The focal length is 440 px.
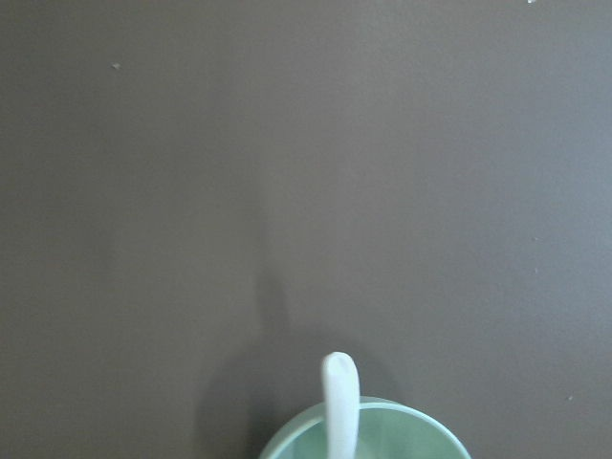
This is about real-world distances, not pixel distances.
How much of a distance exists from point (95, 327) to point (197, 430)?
89 mm

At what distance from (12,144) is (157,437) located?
0.639 feet

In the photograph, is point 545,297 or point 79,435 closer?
point 79,435

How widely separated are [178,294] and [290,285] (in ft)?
0.230

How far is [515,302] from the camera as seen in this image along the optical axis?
1.048 feet

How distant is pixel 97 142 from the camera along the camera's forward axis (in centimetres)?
26.8

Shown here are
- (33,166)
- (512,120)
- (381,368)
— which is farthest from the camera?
(512,120)

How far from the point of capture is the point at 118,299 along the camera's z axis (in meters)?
0.268

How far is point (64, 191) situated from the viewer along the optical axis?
26.4 cm

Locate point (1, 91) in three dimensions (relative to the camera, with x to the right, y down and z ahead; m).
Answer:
(-0.179, -0.083, 0.259)

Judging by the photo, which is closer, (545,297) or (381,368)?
(381,368)

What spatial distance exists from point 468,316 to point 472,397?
0.185ft

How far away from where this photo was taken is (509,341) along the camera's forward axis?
31.8 cm

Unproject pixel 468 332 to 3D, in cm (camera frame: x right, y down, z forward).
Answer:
(11.3, 7.0, 31.2)

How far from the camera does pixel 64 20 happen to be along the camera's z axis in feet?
0.875

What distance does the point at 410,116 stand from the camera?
0.307 metres

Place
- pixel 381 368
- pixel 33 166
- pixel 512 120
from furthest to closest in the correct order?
1. pixel 512 120
2. pixel 381 368
3. pixel 33 166

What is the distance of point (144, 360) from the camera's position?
0.888 ft

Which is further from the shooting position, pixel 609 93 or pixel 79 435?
pixel 609 93

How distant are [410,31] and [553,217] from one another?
6.69 inches

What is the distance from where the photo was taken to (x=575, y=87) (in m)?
0.332

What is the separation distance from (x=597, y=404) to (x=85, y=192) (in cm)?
38.7

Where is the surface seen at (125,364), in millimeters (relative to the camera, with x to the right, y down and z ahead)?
(-109, 80, 268)
